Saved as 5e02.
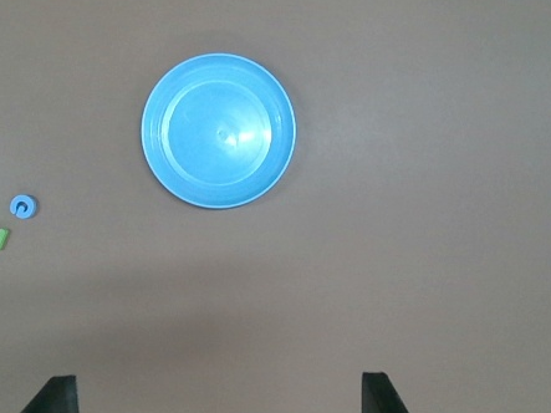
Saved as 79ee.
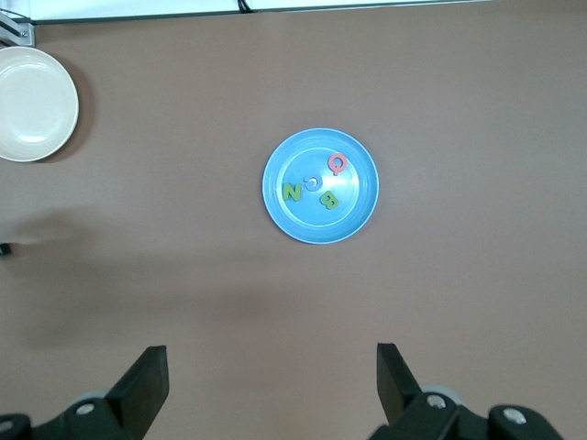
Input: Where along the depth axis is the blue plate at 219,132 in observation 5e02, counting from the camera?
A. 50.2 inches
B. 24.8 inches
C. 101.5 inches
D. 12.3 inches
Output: B
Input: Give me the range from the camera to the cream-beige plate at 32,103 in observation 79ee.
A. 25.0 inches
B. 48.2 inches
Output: A
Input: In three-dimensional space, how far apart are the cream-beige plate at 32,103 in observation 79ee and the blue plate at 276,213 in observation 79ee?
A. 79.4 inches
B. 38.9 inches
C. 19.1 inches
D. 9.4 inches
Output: C
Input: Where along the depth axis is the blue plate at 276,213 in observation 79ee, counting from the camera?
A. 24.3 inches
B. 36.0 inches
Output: A
